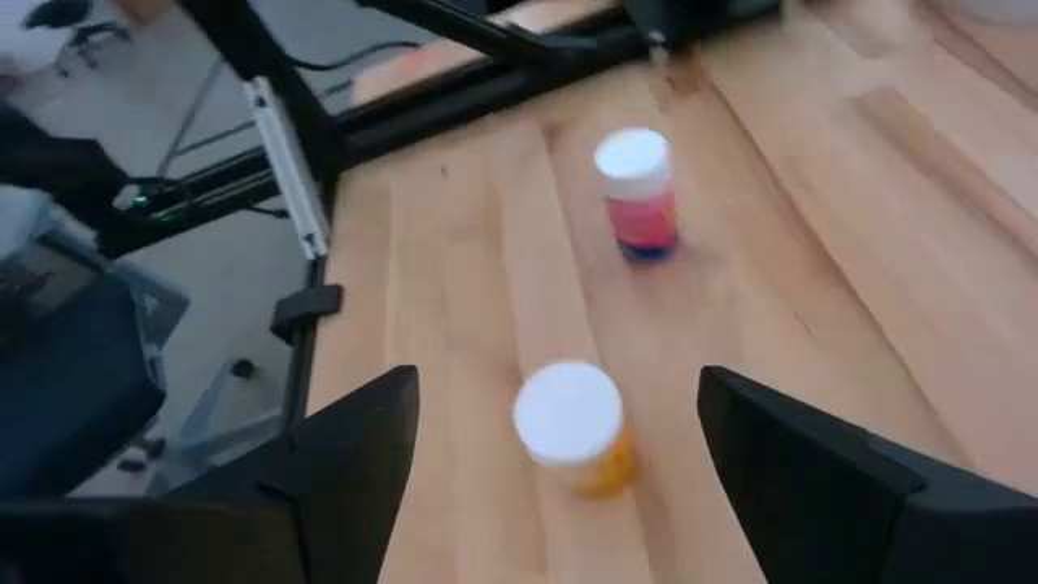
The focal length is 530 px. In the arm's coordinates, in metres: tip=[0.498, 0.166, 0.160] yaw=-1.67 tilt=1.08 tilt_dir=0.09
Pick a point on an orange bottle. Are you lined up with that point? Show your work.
Orange bottle: at (571, 425)
Where the gripper would land if lowered vertically: (667, 564)
Gap right in the picture ≈ -0.022 m
Gap up in the picture ≈ 0.039 m
Picture right, in the arm's axes = (cos(yaw), sin(yaw)) = (cos(-1.67), sin(-1.67)) = (-0.099, -0.995)
Picture up, in the arm's axes = (-sin(yaw), cos(yaw)) = (0.995, -0.099)
Move = gap right · picture right + gap up · picture up = -0.022 · (-0.099, -0.995) + 0.039 · (0.995, -0.099) = (0.041, 0.018) m
Target = tip + move = (0.498, 0.166) + (0.041, 0.018) = (0.539, 0.184) m
Distance to move = √(0.041² + 0.018²) = 0.045 m
Lined up (within 0.02 m)? 0.045 ≥ 0.02, so no
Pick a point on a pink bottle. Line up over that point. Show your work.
Pink bottle: at (636, 193)
Where the gripper would land if lowered vertically: (667, 564)
Gap right in the picture ≈ 0.023 m (measured parallel to the ground, though from here the point appears left of the landing spot)
Gap up in the picture ≈ 0.165 m
Picture right, in the arm's axes = (cos(yaw), sin(yaw)) = (cos(-1.67), sin(-1.67)) = (-0.099, -0.995)
Picture up, in the arm's axes = (-sin(yaw), cos(yaw)) = (0.995, -0.099)
Move = gap right · picture right + gap up · picture up = 0.023 · (-0.099, -0.995) + 0.165 · (0.995, -0.099) = (0.162, -0.039) m
Target = tip + move = (0.498, 0.166) + (0.162, -0.039) = (0.660, 0.127) m
Distance to move = √(0.162² + (-0.039)²) = 0.167 m
Lined up already (within 0.02 m)? 0.167 ≥ 0.02, so no
